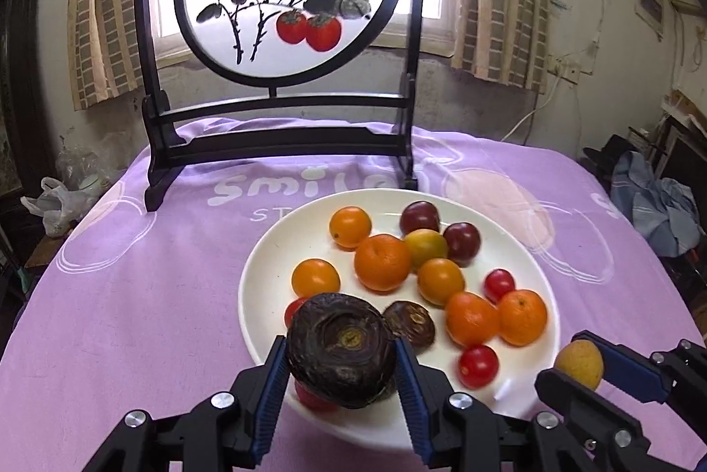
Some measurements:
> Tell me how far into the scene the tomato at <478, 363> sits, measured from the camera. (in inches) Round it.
7 inches
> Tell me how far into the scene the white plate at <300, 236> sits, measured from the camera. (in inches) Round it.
11 inches
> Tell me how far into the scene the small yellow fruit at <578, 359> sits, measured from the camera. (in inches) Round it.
4 inches
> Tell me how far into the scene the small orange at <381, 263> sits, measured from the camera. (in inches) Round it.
9 inches
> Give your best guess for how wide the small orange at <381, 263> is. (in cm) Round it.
5 centimeters
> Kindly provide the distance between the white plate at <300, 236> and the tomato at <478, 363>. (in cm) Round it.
19 centimeters
